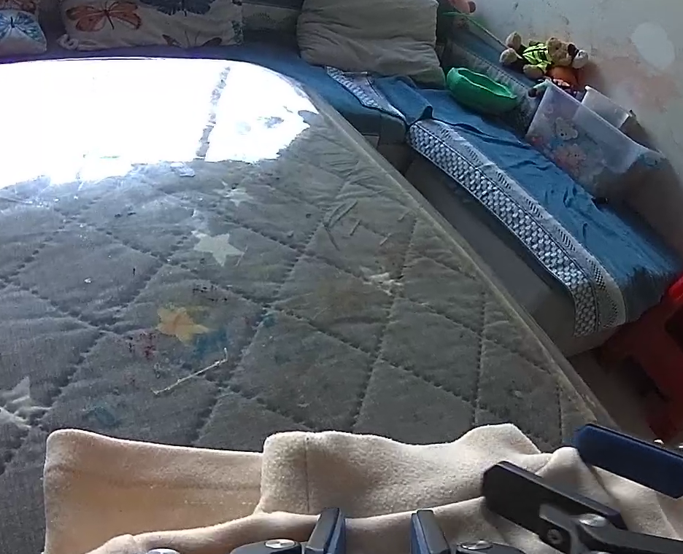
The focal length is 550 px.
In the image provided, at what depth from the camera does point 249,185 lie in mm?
317

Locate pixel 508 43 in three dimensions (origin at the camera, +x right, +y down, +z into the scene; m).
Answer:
(0.658, -1.003, 2.032)

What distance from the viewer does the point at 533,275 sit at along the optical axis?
132.3 cm

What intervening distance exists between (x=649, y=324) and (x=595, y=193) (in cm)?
48.4

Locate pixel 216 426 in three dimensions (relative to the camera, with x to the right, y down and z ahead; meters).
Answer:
(-0.045, 0.052, 0.184)

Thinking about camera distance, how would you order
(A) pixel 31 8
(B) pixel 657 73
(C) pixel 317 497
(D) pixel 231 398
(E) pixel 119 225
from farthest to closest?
(B) pixel 657 73
(A) pixel 31 8
(E) pixel 119 225
(D) pixel 231 398
(C) pixel 317 497

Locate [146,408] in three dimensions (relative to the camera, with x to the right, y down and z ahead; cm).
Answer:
(-7.0, 4.4, 17.9)

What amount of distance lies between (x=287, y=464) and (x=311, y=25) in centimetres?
191.1

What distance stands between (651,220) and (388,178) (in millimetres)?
1742

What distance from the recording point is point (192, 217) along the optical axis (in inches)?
10.81

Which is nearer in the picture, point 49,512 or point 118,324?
point 49,512

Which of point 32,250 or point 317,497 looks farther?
point 32,250

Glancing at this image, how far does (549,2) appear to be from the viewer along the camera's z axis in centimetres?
198.5

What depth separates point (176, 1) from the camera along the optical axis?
1459 millimetres

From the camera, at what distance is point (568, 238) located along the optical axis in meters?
1.307

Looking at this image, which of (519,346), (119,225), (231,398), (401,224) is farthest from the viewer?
(401,224)

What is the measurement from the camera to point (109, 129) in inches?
12.60

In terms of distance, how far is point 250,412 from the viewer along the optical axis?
193 mm

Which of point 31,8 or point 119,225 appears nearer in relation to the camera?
point 119,225

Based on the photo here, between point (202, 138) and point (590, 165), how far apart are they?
5.343 feet

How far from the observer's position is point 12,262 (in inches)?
8.24

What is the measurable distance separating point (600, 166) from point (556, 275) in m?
0.631

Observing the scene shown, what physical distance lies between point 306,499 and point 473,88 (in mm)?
1894
